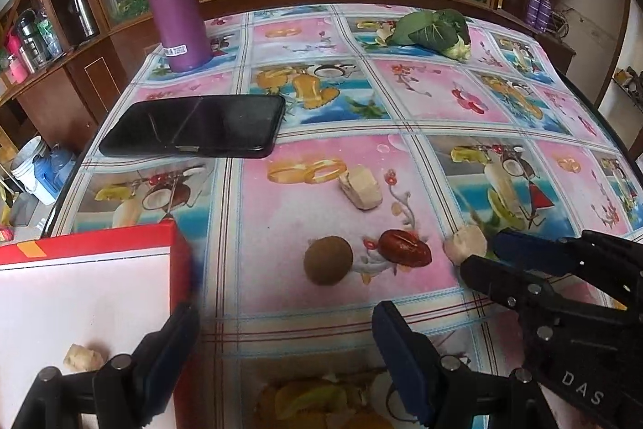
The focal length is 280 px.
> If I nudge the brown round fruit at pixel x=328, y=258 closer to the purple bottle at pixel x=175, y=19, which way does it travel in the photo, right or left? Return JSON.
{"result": "left"}
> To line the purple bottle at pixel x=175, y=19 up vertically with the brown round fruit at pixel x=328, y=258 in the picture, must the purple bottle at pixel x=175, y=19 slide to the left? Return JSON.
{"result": "no"}
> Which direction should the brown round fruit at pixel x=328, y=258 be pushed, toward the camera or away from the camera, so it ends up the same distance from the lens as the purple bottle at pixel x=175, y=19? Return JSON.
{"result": "away from the camera"}
